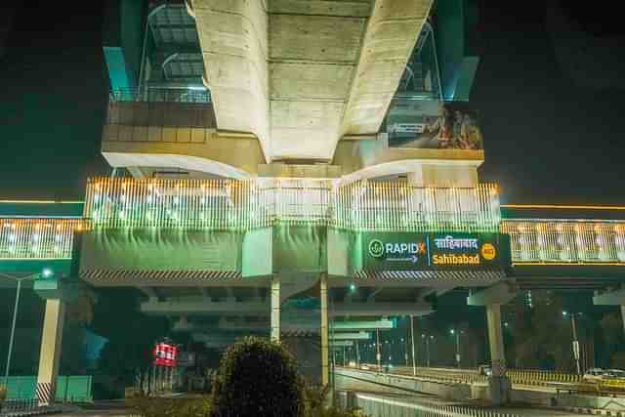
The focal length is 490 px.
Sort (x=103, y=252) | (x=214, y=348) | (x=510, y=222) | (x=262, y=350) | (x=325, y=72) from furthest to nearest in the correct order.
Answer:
1. (x=214, y=348)
2. (x=510, y=222)
3. (x=103, y=252)
4. (x=325, y=72)
5. (x=262, y=350)

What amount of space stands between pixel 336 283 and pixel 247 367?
57.0 ft

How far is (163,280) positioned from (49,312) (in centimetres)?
816

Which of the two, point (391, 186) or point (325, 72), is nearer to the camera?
point (325, 72)

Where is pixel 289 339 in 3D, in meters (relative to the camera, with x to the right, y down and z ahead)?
(-1.09, 6.19, 23.36)

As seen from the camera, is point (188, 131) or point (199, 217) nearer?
point (199, 217)

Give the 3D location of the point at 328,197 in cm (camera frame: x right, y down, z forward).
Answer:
(77, -52, 2375)

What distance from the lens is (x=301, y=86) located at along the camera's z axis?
51.6 ft

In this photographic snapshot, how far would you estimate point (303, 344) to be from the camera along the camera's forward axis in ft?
80.3

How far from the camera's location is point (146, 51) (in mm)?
38875

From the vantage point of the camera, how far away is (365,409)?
20031 millimetres

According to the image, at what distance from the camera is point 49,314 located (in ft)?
91.2

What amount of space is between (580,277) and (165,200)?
78.7 ft

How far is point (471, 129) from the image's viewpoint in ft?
108

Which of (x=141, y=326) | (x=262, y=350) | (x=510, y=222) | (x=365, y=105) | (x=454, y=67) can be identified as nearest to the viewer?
(x=262, y=350)

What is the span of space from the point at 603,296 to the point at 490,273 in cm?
1465

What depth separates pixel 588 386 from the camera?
34969mm

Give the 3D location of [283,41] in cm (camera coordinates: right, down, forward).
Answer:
(-76, -439, 1298)

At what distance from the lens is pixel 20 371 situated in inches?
1548

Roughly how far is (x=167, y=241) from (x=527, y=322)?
2638 inches

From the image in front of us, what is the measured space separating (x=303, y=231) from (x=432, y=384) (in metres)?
24.2

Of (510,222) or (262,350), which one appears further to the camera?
(510,222)

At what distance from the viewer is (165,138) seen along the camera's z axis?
96.3 feet
